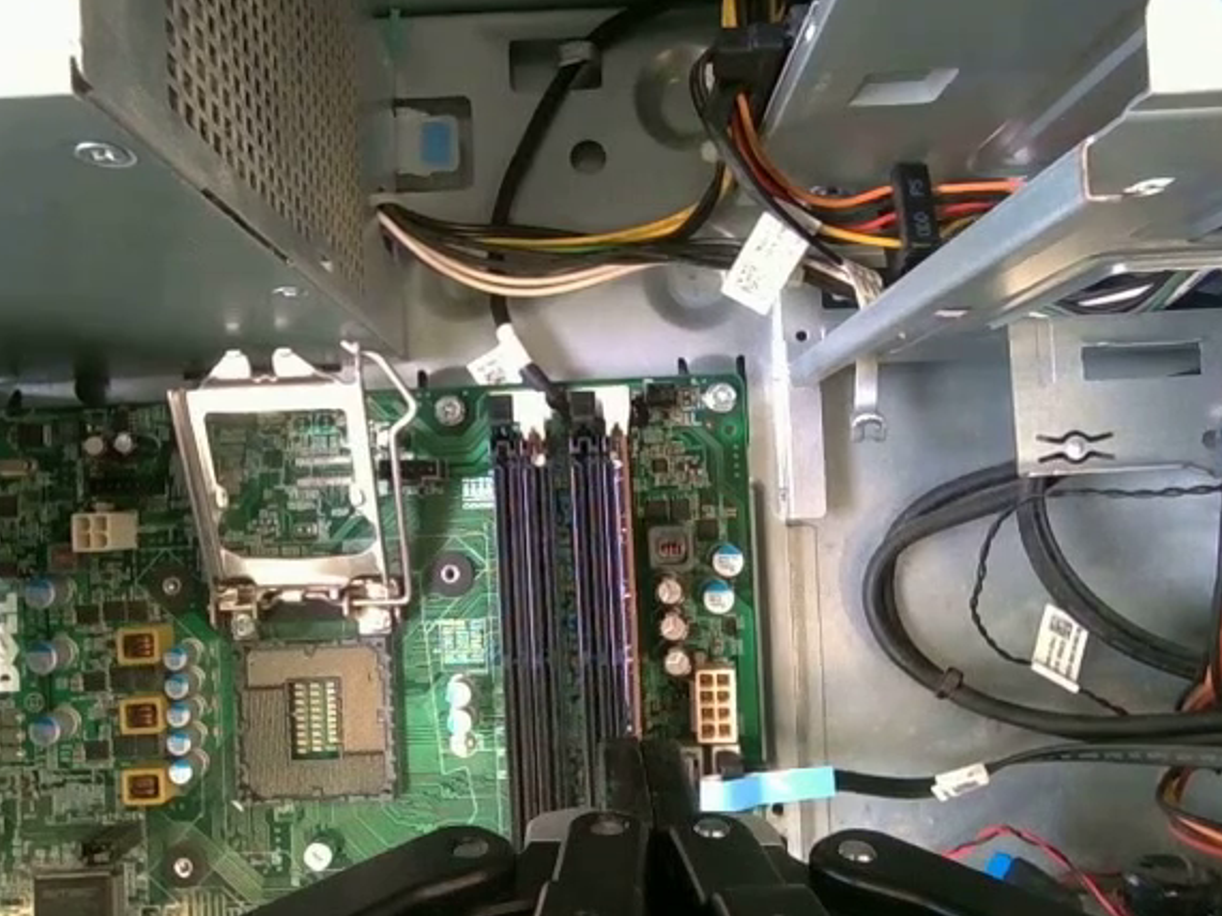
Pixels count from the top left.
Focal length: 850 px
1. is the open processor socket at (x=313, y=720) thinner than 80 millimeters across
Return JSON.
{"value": true}
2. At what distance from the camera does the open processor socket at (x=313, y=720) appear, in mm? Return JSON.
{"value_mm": 223}
